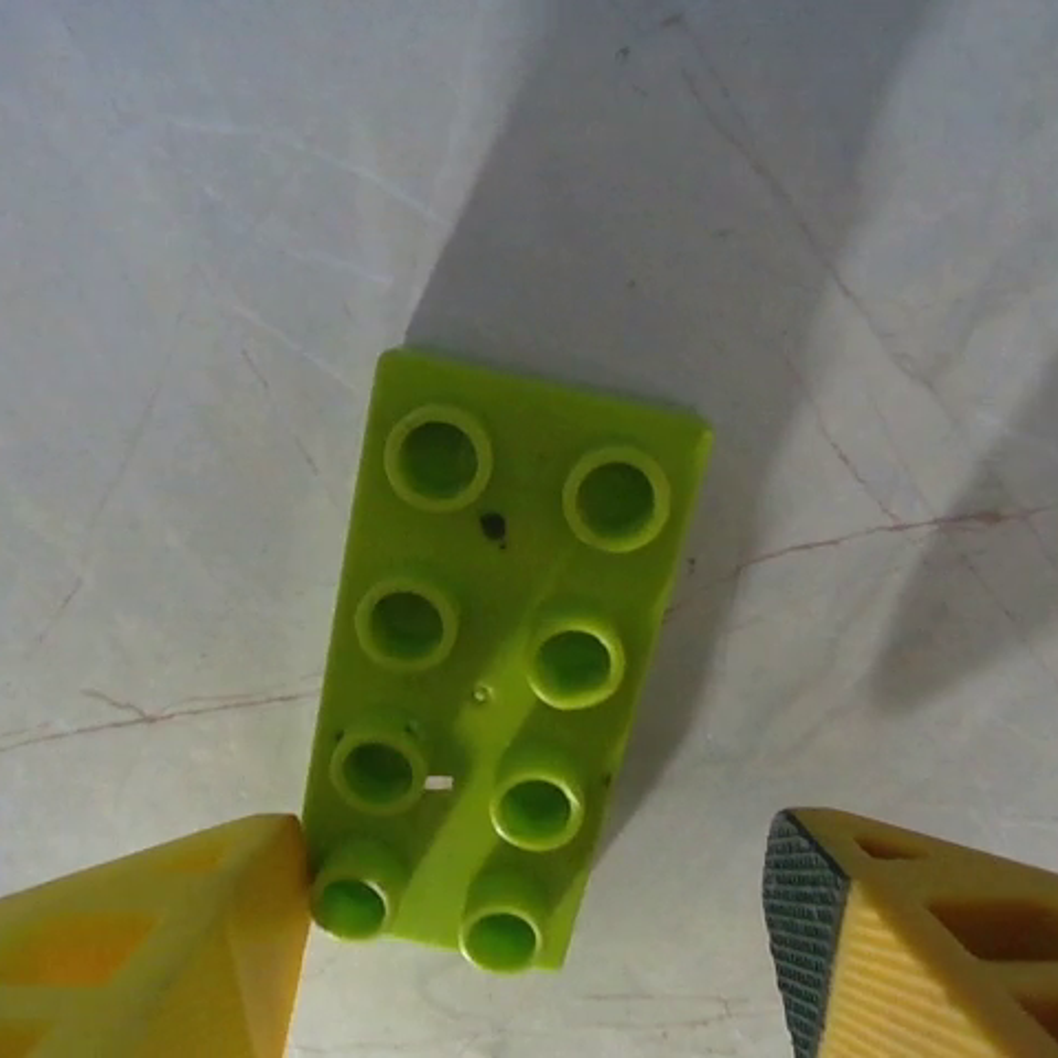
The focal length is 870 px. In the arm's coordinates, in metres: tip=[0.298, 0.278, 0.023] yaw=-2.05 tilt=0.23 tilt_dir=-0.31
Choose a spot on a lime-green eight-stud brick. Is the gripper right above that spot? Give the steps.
Lime-green eight-stud brick: pixel (501, 704)
Going straight down, the gripper lands at: (539, 858)
Offset right in the image ≈ -0.003 m
Offset up in the image ≈ 0.020 m
Image right, in the arm's axes = (cos(yaw), sin(yaw)) = (cos(-2.05), sin(-2.05)) = (-0.461, -0.887)
Image up, in the arm's axes = (-sin(yaw), cos(yaw)) = (0.887, -0.461)
Move = offset right × image right + offset up × image up = -0.003 × (-0.461, -0.887) + 0.020 × (0.887, -0.461) = (0.019, -0.007) m
Target = tip + move = (0.298, 0.278) + (0.019, -0.007) = (0.317, 0.271) m
Length of the move = √(0.019² + (-0.007)²) = 0.02025 m
Lined up (within 0.02 m)? 0.02025 ≥ 0.02, so no
